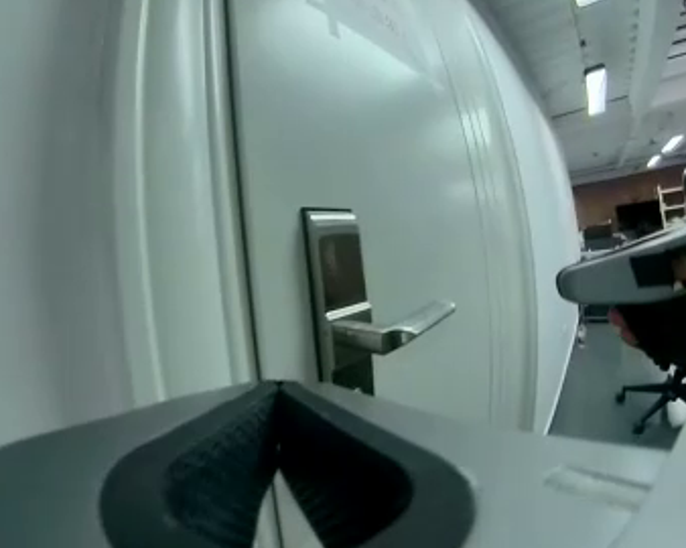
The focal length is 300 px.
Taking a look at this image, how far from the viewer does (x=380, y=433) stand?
0.078 m

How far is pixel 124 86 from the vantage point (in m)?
0.140

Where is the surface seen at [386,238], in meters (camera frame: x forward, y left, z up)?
(0.371, -0.053, 0.042)

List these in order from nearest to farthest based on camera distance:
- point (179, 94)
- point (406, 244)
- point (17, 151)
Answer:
point (17, 151), point (179, 94), point (406, 244)

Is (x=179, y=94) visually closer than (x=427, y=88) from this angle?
Yes

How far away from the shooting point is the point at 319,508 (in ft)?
0.295

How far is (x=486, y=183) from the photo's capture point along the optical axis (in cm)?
68.8

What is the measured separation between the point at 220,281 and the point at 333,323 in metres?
0.115

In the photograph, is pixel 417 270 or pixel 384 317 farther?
pixel 417 270

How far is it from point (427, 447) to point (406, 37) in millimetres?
640

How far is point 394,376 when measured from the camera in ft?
1.230

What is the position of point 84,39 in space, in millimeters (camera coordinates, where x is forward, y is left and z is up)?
(131, 178, 168)

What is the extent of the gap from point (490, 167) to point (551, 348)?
107.2cm

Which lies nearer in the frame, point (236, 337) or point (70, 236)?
point (70, 236)

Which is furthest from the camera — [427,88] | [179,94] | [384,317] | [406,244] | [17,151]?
[427,88]

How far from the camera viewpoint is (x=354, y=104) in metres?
0.342

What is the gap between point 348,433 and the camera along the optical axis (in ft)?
0.254

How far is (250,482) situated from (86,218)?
0.176 metres

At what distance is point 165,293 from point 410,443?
163 mm

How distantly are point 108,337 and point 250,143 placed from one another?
0.187 metres

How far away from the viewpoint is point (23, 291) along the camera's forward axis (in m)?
0.119

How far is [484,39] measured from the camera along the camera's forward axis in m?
1.061

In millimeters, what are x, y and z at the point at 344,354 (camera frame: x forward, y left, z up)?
(291, -2, -76)
